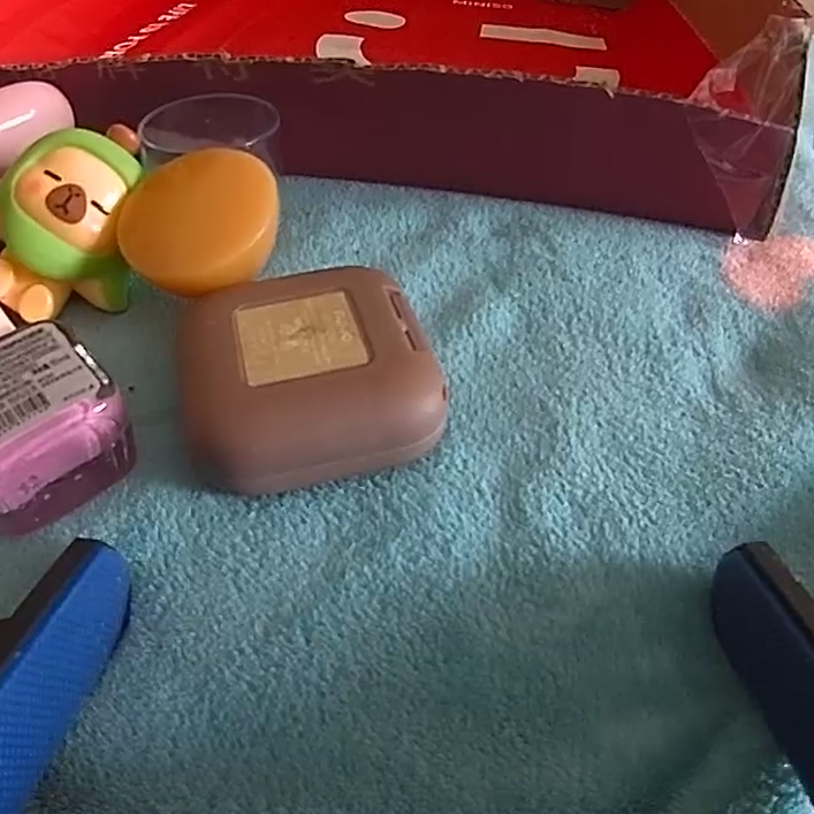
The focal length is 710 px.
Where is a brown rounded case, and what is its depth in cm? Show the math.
Position in the image: (312, 380)
Opposite edges: (181, 404), (433, 353)
Span in the image = √((433 − 181)² + (404 − 353)²) = 257 px
Physical span ≈ 4.7 cm
Distance = focal length × physical span ÷ span in the image = 710 × 4.7 ÷ 257 = 13.0 cm
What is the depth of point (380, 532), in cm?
11.9
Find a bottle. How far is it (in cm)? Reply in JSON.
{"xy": [30, 417], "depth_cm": 11.1}
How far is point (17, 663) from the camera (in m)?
0.07
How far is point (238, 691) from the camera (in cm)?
9.5
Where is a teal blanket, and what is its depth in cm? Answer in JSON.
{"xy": [420, 754], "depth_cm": 8.9}
